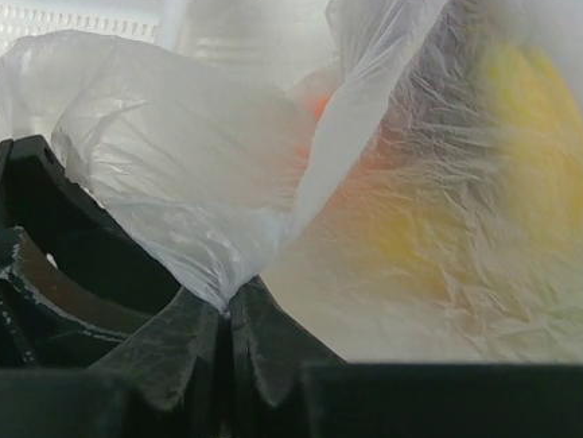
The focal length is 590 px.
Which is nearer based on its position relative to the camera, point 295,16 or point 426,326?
point 426,326

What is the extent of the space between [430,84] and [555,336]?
0.611 ft

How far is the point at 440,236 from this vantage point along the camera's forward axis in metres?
0.409

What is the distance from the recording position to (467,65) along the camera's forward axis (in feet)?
1.376

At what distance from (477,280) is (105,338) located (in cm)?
28.1

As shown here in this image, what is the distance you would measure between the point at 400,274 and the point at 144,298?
22.4 centimetres

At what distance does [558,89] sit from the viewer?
0.416 m

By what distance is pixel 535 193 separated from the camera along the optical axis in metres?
0.407

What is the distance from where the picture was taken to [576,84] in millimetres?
420

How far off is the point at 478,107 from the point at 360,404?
413 millimetres

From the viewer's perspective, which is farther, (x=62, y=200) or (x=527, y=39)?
(x=527, y=39)

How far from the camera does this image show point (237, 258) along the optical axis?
5.22 inches

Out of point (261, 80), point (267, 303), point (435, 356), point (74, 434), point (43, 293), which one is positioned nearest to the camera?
point (74, 434)

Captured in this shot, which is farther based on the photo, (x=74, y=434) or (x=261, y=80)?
(x=261, y=80)

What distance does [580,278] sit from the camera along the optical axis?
40.2cm

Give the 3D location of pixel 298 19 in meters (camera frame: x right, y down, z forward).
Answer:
(0.005, -0.159, 0.463)

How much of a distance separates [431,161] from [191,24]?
228mm

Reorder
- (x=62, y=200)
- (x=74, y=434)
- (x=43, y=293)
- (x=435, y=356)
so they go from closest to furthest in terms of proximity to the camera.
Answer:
1. (x=74, y=434)
2. (x=43, y=293)
3. (x=62, y=200)
4. (x=435, y=356)

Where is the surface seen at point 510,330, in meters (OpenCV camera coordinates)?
(0.143, 0.073, 0.401)

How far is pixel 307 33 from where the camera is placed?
1.510 ft

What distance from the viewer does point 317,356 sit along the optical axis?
8.4cm

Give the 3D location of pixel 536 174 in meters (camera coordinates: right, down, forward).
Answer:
(0.163, -0.030, 0.408)

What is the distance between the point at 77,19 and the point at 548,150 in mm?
396
